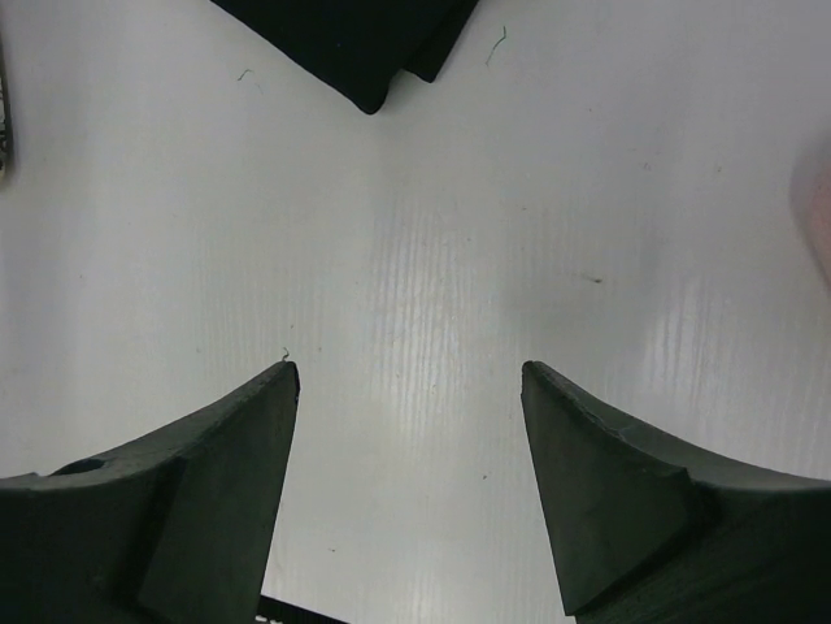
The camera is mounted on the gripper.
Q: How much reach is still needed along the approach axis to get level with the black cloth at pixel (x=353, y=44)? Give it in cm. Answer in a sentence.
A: The fingertips would draw even with the black cloth at pixel (x=353, y=44) after a forward move of 15.3 centimeters.
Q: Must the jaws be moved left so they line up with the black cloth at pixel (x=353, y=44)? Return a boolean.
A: true
